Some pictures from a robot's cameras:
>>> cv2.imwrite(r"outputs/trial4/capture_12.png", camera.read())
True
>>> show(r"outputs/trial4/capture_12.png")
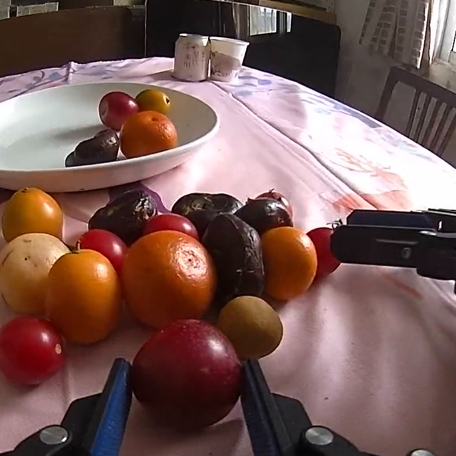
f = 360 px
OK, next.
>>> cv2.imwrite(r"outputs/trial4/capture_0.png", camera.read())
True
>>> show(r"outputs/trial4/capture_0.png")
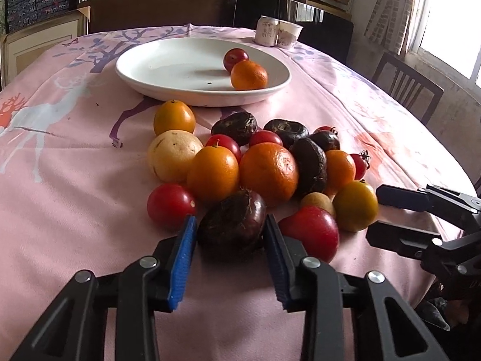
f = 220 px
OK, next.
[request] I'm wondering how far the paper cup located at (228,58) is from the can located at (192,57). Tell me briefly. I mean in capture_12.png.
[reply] I'd say 68 millimeters.
